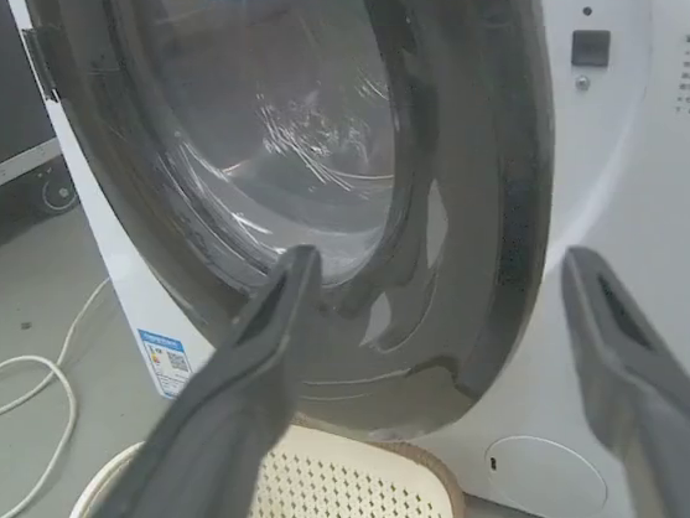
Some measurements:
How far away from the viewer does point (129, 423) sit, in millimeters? Roughly 836 millimeters
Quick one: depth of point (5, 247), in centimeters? Roughly 136.1 centimeters
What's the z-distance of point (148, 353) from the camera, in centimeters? Roughly 77.6 centimeters
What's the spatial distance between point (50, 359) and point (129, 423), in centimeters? Roughly 23.7 centimeters
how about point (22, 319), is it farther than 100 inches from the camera No
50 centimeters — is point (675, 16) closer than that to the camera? Yes
